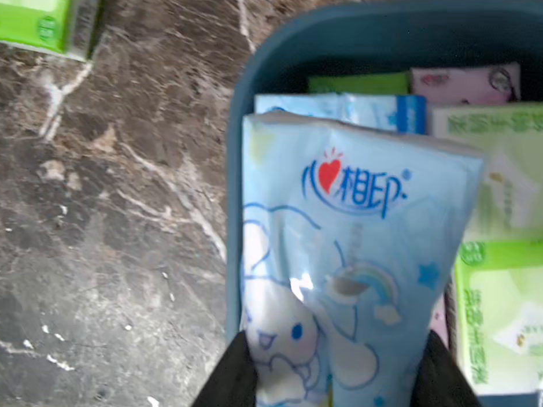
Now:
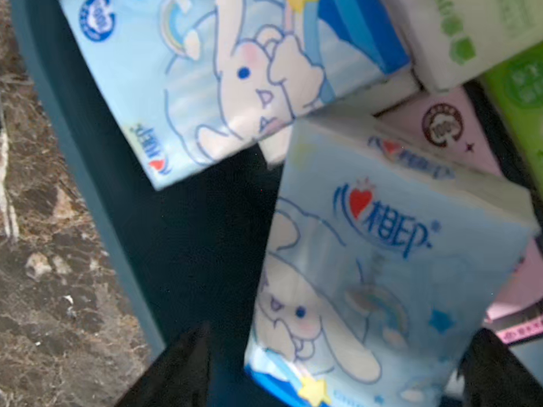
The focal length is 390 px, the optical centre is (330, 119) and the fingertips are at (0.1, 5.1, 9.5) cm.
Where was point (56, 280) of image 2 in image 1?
[61, 190]
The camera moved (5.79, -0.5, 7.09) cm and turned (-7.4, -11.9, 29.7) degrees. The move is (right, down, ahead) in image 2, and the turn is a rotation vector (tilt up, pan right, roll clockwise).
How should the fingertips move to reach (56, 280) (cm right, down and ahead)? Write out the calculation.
Match in image 1: (61, 190)
Lens distortion: small
Corrected for the turn = (61, 190) rotated by (7.4, 11.9, -29.7) degrees = (217, 225)
Disparity in x = 217 - 56 = 161 px
Pixels from centre = 217 - 330 = -113 px
Depth = (focal length * move right - pixels from centre * move ahead) / disparity = (390 * 5.79 - (-113) * 7.09) / 161 = (2258.1 - (-801.17)) / 161 = 3059.27 / 161 = 19.0 cm
Right of the camera ≈ -13.4 cm
Down from the camera ≈ 7.3 cm
Offset = (right, down, depth) - fingertips = (-13.4, 7.3, 19.0) - (0.1, 5.1, 9.5) = (-13.5, 2.2, 9.5) cm
Between the fingers? no
